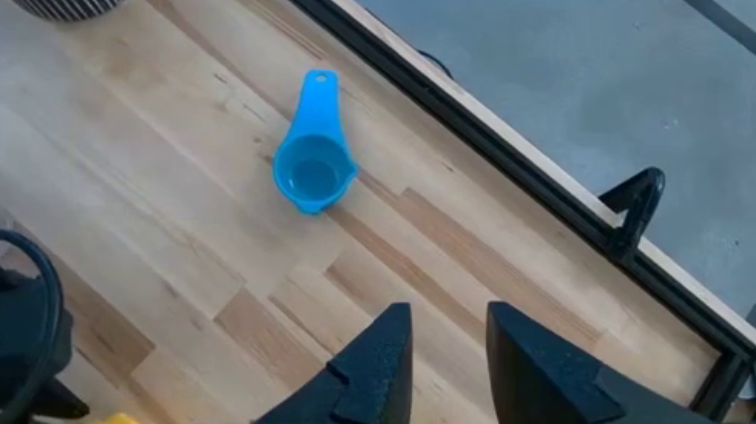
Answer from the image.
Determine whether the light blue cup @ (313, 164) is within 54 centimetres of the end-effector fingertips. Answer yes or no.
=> yes
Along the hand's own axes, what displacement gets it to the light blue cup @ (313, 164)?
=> left by 9.4 centimetres, down by 3.9 centimetres and forward by 33.9 centimetres
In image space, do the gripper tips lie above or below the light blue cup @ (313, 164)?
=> below
